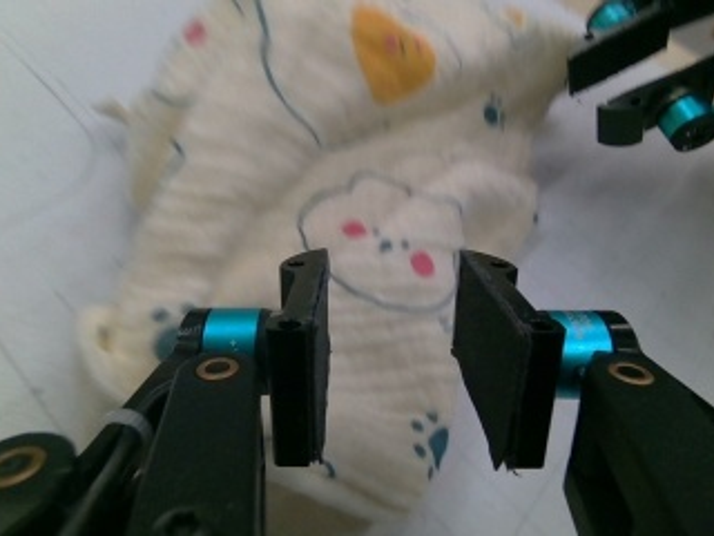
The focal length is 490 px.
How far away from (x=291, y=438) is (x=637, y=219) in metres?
0.220

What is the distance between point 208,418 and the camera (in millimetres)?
60

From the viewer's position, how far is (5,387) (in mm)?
127

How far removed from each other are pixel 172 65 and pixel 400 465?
4.96 inches

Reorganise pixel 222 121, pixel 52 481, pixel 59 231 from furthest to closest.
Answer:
pixel 59 231 → pixel 222 121 → pixel 52 481

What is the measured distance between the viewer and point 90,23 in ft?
0.725

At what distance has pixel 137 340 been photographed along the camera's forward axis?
11.1cm

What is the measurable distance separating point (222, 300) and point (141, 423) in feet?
0.183

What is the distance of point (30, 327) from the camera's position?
138 millimetres

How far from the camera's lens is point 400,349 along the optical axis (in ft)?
0.408

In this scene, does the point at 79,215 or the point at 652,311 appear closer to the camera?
the point at 79,215

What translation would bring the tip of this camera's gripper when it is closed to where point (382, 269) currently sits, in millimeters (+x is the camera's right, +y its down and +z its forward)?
(0, -7, 24)

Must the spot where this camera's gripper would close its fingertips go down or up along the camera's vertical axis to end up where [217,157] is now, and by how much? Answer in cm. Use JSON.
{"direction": "up", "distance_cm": 3.7}

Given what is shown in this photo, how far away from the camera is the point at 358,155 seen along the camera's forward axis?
166 mm

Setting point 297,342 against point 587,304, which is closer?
point 297,342

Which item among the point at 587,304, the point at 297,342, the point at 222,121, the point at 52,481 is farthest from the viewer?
the point at 587,304

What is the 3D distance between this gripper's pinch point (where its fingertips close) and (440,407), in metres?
0.029

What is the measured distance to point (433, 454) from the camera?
0.110 meters

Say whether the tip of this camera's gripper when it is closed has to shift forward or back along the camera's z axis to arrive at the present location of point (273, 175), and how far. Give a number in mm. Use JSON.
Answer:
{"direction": "forward", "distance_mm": 29}

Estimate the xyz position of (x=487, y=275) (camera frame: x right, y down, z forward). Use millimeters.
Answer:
(25, 1, 94)

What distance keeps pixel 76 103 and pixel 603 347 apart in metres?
0.205

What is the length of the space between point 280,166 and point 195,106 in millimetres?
29

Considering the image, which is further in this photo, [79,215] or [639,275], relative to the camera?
[639,275]

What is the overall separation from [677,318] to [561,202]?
0.069 m

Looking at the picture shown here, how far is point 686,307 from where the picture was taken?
20.8 centimetres

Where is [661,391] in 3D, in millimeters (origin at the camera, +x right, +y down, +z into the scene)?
(41, 17, 66)

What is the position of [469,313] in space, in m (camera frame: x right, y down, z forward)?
(0.022, 0.009, 0.097)
